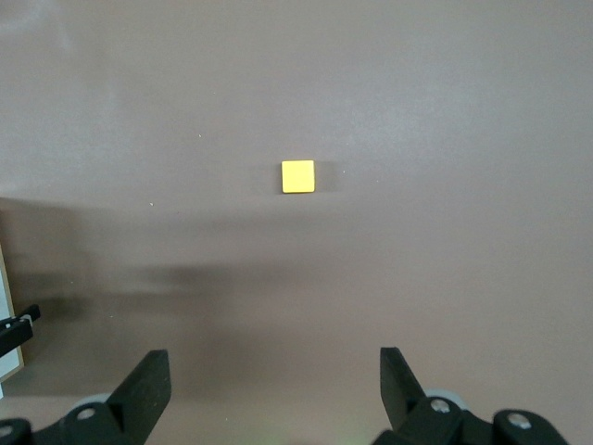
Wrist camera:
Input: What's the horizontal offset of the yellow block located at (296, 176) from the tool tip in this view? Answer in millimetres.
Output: Approximately 12 mm right.
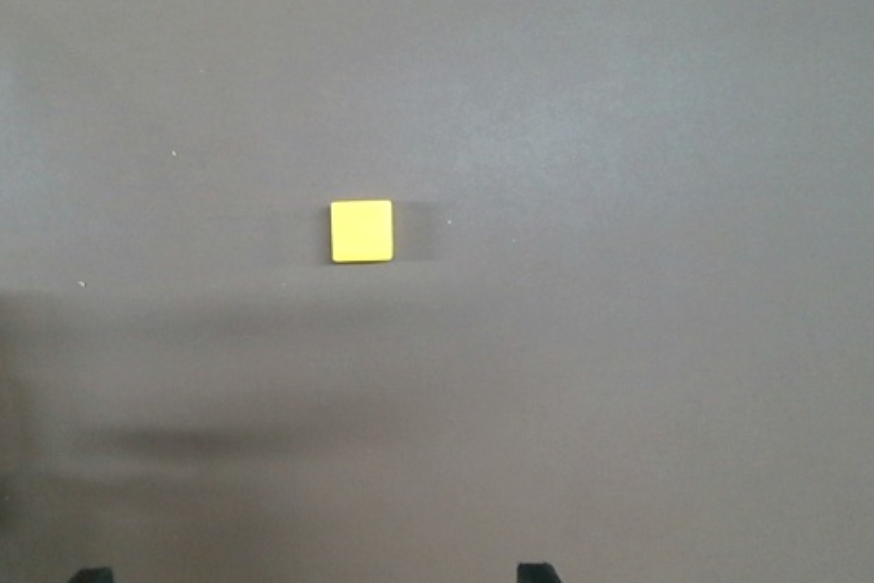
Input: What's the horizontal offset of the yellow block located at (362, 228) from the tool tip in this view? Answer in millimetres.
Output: Approximately 15 mm right.
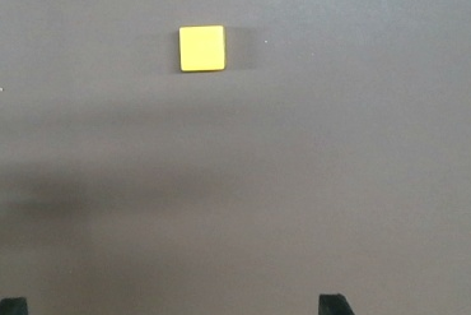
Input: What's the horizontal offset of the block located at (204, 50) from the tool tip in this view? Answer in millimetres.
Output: Approximately 12 mm right.
